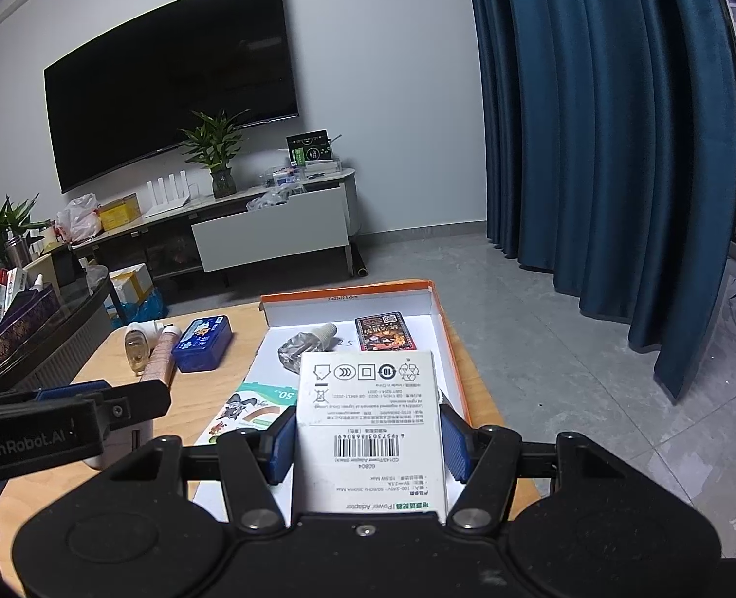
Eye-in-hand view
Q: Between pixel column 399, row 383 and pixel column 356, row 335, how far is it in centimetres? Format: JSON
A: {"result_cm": 29.8}
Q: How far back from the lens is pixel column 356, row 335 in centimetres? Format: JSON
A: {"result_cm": 42.1}
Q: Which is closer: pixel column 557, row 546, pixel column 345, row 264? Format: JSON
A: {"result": "pixel column 557, row 546"}
